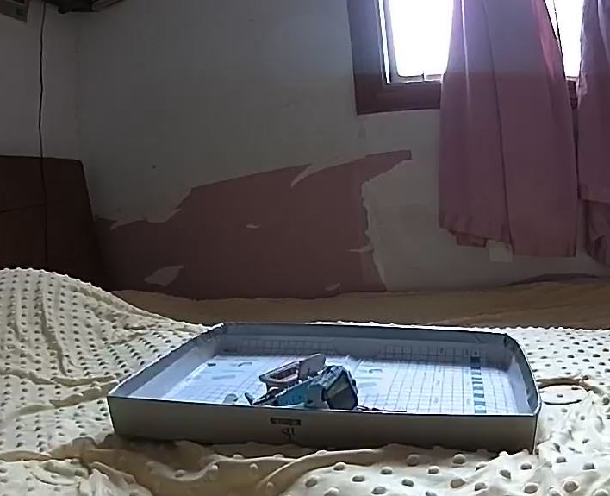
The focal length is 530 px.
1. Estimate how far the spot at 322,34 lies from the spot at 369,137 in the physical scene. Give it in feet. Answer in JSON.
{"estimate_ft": 1}
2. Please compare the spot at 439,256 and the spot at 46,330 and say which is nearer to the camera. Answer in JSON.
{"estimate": "spot at 46,330"}
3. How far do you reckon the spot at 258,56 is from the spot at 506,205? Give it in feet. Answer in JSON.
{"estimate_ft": 3}
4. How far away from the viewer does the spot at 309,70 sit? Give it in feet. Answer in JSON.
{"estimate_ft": 5}
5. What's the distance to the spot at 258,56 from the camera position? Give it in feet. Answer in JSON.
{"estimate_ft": 5}
